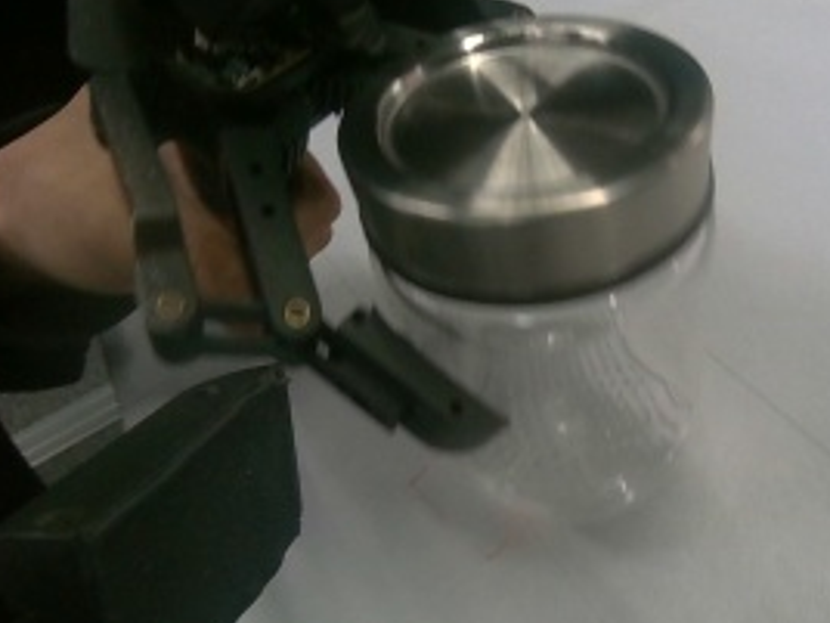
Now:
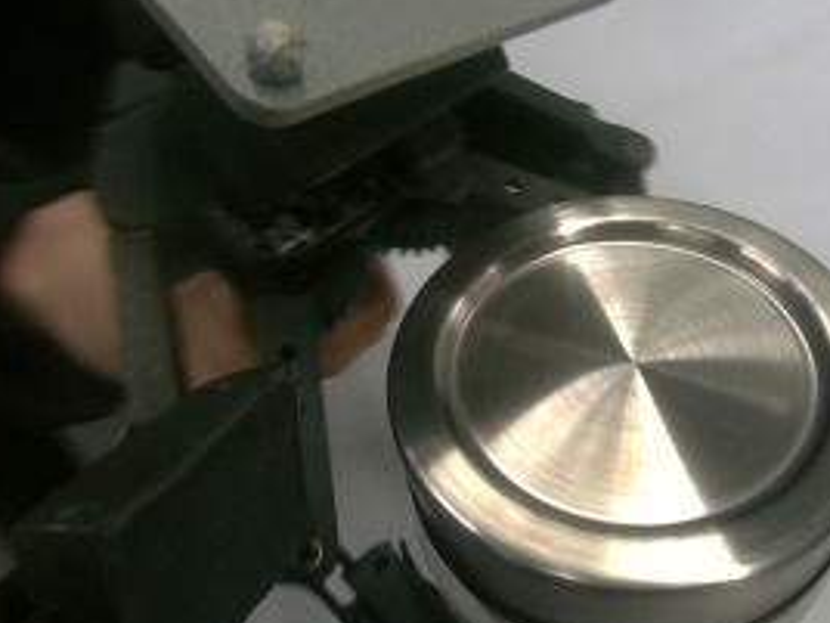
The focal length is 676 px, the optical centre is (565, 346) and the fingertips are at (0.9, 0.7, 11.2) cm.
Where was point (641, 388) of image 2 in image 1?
[533, 129]
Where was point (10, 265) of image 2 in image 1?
out of view
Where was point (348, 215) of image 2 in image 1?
[288, 58]
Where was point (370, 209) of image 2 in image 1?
[305, 56]
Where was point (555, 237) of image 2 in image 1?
[459, 51]
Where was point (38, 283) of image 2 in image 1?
[6, 215]
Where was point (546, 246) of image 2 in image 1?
[453, 57]
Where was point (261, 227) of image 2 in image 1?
[218, 68]
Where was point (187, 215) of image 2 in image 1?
[155, 68]
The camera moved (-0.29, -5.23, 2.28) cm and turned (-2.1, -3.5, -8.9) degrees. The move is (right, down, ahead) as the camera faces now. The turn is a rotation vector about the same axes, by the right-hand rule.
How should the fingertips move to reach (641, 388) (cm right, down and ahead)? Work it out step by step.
In image 1: (533, 129)
Lens distortion: small
With the camera's turn undone = (533, 129) rotated by (2.1, 3.5, 8.9) degrees = (610, 102)
Parallax in y = 102 - 388 = -286 px
Pixels from centre = 102 - 346 = -244 px
Depth = (focal length * move down - pixels from centre * move ahead) / parallax = (676 * (-5.23) - (-244) * 2.28) / (-286) = (-3535.48 - (-556.32)) / (-286) = -2979.16 / (-286) = 10.4 cm
Right of the camera = (x - centre x) * depth / focal length = (641 - 565) * 10.4 / 676 = 1.2 cm
Down from the camera = (y - centre y) * depth / focal length = (388 - 346) * 10.4 / 676 = 0.6 cm
From the fingertips = (right, down, depth) - fingertips = (1.2, 0.6, 10.4) - (0.9, 0.7, 11.2) = (0.3, -0.1, -0.8) cm
Would the fingertips close on that exact spot? yes
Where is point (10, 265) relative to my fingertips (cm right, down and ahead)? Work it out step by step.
In image 1: out of view, so can't triangulate
Depth ~ 17.9 cm
Right of the camera ~ -14.9 cm
Down from the camera ~ -2.2 cm
From the fingertips = (right, down, depth) - fingertips = (-14.9, -2.2, 17.9) - (0.9, 0.7, 11.2) = (-15.8, -2.9, 6.7) cm
Would the fingertips close on that exact spot? no
